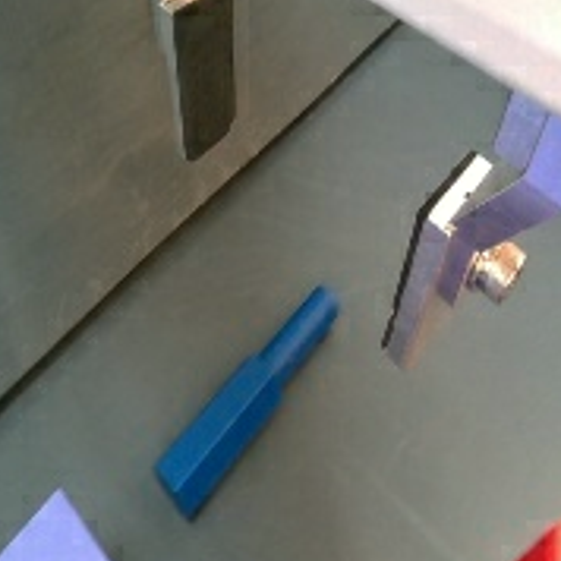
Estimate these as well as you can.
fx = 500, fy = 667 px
How far away does the surface at (389,559) sit from the point where this was shot? I need it in cm. Round it. Return JSON.

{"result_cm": 19}

How far away does the surface at (111,316) sit from the point where this was shot? I need it in cm. Round it. Return JSON.

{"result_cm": 25}

How far away does the surface at (115,474) sit from the point where this was shot? I need it in cm. Round it. Return JSON.

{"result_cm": 21}

How far away does the surface at (345,253) sit from the point where this was shot? I need it in cm. Round it. Return JSON.

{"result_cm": 27}

